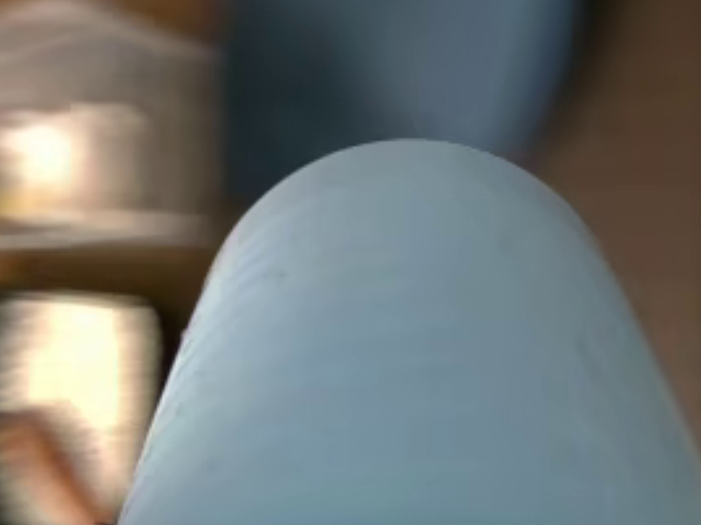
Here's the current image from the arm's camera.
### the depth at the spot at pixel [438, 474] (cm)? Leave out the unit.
6.2

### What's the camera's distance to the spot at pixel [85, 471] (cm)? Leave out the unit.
54.9

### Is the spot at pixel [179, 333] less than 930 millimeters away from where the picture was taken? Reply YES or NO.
YES

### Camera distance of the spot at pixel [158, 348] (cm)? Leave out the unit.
50.4

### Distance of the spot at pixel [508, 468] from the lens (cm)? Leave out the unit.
6.3

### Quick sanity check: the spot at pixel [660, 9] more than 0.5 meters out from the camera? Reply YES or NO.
NO

